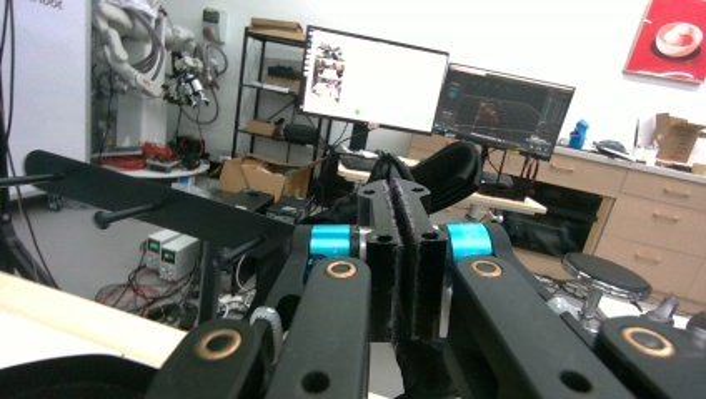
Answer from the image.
- The spot at column 591, row 135 is how far from the camera?
1: 12.28 meters 2: 5.66 meters 3: 26.68 meters 4: 2.60 meters
- 4: 2.60 meters
- The spot at column 618, row 155 nearer to the lens than the spot at column 457, row 125?
1: Yes 2: No
- 2: No
- the camera and the spot at column 315, row 192 less than 2 meters apart?
1: Yes 2: No
- 2: No
- 4.7 meters: is the spot at column 586, row 98 farther than that from the camera?
1: Yes 2: No
- 2: No
- The spot at column 591, row 27 is how far from the camera?
1: 4.64 meters 2: 2.48 meters 3: 8.66 meters 4: 1.33 meters
- 2: 2.48 meters
- How far into the scene is the spot at column 330, row 49, counting from the camera?
1: 1.50 meters 2: 0.21 meters 3: 0.78 meters 4: 0.40 meters
- 1: 1.50 meters
